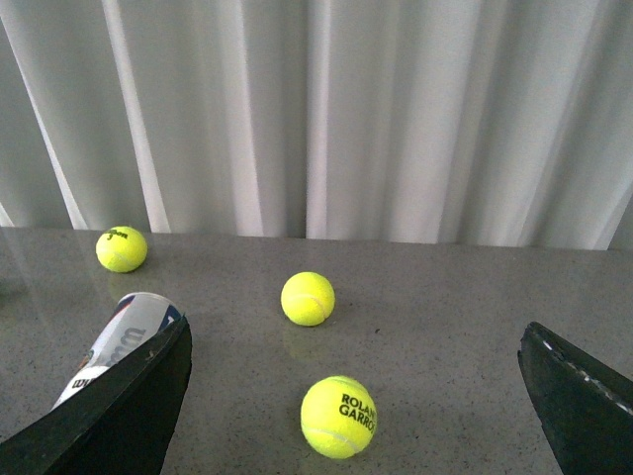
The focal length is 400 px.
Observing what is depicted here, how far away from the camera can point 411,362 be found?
1.503ft

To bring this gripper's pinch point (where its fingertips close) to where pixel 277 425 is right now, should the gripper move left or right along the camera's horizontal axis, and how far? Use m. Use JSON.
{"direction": "left", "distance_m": 0.046}

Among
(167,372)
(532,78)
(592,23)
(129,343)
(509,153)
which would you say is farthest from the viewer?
(509,153)

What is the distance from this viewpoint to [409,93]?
59.0cm

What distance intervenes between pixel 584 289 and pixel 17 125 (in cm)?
92.7

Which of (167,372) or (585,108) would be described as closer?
(167,372)

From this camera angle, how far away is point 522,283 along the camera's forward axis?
60.8 cm

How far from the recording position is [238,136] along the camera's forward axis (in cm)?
61.0

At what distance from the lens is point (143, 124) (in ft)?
1.906

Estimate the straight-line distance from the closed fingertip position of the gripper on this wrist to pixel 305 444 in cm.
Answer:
30.9

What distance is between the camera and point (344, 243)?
0.701 m

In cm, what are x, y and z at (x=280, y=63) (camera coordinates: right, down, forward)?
(-5.2, -25.6, 56.3)

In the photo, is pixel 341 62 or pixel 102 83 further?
pixel 102 83

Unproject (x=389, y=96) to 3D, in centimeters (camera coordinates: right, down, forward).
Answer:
(11.0, -22.2, 59.9)

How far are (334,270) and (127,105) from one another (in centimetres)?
39.6

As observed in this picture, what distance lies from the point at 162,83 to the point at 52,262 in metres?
0.330

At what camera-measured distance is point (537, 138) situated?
0.605m

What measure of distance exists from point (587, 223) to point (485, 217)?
17.8 cm

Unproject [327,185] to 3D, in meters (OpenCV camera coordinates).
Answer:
(0.018, -0.093, 0.649)

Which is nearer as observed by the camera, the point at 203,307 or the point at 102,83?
the point at 203,307

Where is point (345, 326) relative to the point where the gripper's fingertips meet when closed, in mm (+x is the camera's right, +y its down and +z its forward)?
(29, 86, 409)

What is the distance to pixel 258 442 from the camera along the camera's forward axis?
0.364 meters

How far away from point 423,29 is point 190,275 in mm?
488

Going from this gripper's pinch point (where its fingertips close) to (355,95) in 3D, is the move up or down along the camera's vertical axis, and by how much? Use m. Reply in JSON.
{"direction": "up", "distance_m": 0.241}

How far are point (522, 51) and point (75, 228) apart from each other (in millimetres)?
790

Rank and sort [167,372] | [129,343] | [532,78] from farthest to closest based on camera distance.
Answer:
[532,78] → [129,343] → [167,372]

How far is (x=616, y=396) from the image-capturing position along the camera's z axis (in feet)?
0.233
